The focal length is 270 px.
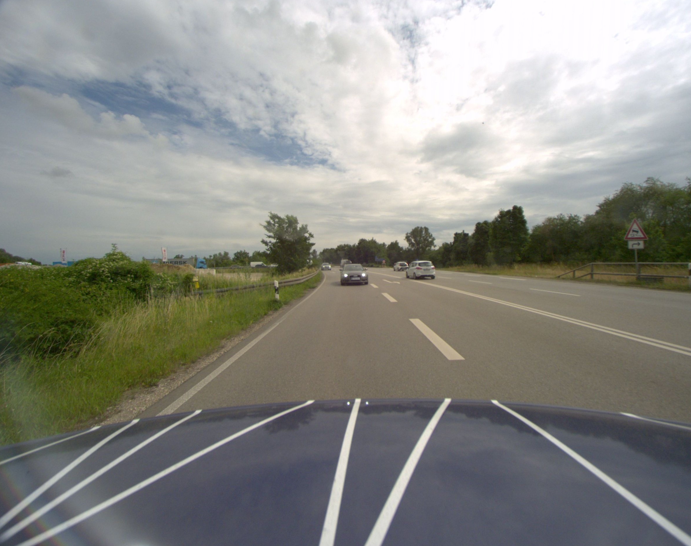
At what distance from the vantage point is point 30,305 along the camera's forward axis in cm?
530

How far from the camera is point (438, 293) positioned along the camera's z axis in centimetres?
1295

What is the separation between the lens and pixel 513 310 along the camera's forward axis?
8104 mm

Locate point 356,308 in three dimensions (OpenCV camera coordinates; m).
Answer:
(0.46, 1.28, 9.67)

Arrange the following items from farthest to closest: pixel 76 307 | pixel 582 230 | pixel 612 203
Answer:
pixel 582 230 → pixel 612 203 → pixel 76 307

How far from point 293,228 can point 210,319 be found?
76.4 feet

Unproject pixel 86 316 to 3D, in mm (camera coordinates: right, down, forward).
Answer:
(-5193, 877, 5665)

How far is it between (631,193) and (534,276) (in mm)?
22285

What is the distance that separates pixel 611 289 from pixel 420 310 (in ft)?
35.3

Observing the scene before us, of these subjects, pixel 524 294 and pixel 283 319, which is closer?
pixel 283 319

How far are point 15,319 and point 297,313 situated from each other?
581 cm

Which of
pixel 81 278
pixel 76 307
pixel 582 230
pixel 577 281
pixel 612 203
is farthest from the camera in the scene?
pixel 582 230

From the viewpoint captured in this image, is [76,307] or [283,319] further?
[283,319]

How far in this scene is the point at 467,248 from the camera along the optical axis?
53.5 m

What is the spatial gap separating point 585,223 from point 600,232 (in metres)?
5.54

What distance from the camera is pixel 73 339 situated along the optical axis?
5.30 m

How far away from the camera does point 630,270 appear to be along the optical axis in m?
22.7

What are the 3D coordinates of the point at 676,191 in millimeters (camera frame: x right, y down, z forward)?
(33372, -8196, 24773)

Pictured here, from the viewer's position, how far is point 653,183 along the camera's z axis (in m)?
27.6

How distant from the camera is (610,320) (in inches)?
257

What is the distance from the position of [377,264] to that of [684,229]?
5572 centimetres

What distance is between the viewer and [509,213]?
3372cm

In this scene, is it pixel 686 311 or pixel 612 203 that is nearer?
pixel 686 311
